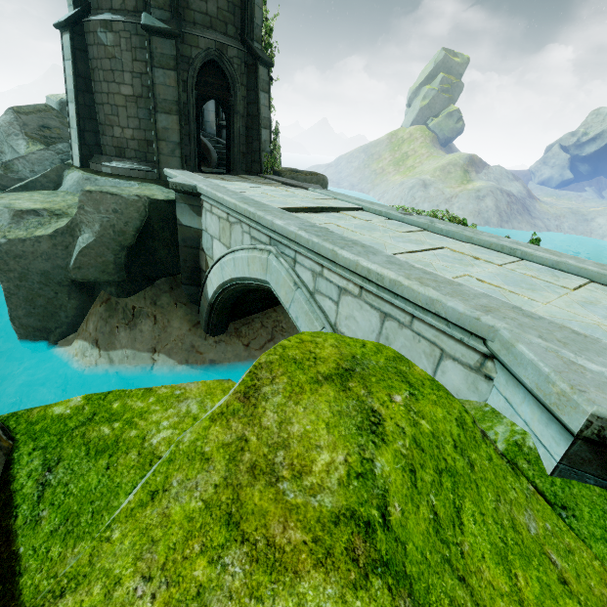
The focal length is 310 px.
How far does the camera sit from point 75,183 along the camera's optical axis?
10971 mm

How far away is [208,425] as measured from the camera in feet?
5.90

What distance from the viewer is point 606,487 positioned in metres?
2.11

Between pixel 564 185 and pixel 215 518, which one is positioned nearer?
pixel 215 518

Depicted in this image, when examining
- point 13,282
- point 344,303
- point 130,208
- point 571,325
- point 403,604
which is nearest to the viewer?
point 403,604

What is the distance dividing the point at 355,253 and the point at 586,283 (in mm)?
3634

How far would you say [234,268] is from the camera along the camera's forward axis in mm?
7084

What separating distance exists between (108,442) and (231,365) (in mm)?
7527

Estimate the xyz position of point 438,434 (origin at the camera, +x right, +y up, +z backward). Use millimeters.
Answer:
(785, -761, -1812)

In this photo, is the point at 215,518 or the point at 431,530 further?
the point at 431,530

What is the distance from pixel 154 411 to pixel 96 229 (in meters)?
8.03

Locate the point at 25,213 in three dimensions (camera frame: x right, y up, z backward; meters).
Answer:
(-8.09, 2.62, -9.20)

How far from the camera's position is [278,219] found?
211 inches

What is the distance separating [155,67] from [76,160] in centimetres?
459

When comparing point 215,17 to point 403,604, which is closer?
point 403,604

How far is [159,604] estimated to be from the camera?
1.12 meters

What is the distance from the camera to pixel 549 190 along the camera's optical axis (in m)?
60.6

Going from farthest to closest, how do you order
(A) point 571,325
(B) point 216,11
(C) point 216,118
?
1. (C) point 216,118
2. (B) point 216,11
3. (A) point 571,325

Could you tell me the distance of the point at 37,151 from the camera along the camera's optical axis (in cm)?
1214

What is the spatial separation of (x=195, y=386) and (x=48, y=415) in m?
1.06

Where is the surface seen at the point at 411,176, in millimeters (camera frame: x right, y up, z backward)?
(16870, 19856, -48595)

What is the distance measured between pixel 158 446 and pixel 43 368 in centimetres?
967

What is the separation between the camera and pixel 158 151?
33.9 feet
